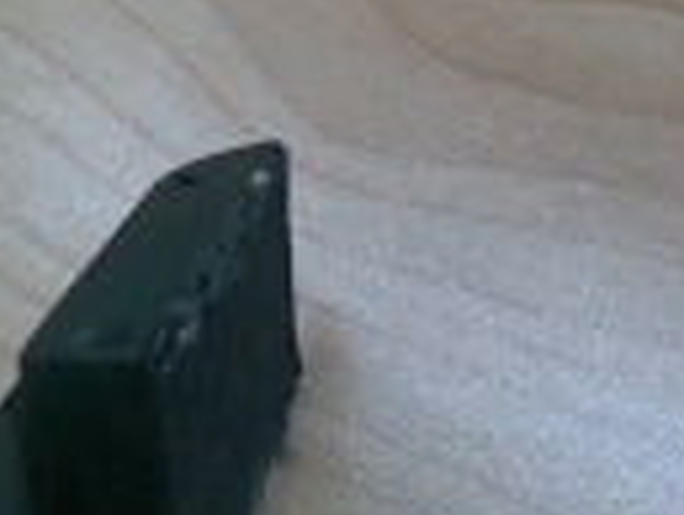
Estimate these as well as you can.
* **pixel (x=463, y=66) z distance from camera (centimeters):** 13
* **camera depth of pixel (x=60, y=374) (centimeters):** 7
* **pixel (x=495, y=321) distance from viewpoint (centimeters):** 11
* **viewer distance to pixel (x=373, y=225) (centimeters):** 12
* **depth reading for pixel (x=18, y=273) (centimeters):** 12
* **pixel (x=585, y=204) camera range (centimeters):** 12
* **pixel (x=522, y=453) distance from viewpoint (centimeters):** 11
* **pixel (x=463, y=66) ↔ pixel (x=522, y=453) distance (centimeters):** 4
